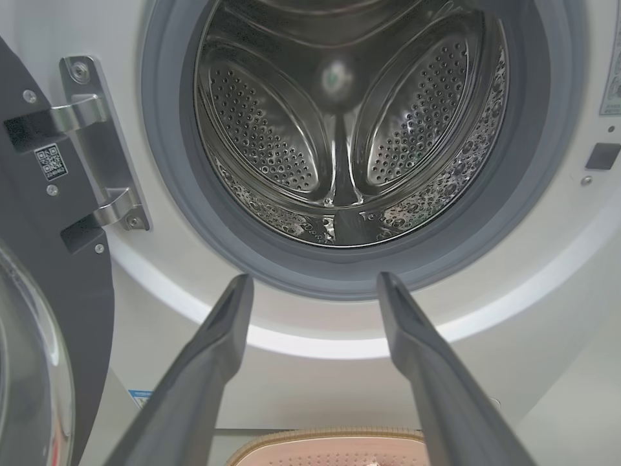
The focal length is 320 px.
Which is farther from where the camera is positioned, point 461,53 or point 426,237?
point 461,53

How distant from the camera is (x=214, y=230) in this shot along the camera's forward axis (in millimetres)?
283

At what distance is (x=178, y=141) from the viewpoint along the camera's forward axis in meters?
0.24

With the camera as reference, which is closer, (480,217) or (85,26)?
(85,26)

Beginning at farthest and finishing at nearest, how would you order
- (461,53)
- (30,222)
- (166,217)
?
(461,53)
(166,217)
(30,222)

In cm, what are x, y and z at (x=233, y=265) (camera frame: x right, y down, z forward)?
(-7.5, 3.2, 30.7)

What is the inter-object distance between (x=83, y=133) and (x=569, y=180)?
0.37 metres

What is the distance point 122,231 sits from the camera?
276mm

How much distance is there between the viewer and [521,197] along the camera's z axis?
0.26 metres

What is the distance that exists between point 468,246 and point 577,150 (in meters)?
0.11

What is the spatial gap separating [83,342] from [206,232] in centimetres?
12.4

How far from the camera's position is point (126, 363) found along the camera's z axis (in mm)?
380

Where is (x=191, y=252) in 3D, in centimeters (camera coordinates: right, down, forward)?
(-11.2, 1.8, 29.5)

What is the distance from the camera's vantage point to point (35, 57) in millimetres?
198

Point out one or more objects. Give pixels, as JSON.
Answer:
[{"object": "drum", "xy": [339, 155]}]

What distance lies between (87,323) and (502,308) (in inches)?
14.56

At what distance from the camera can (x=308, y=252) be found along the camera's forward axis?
0.30 metres

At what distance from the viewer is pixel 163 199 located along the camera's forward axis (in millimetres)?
266
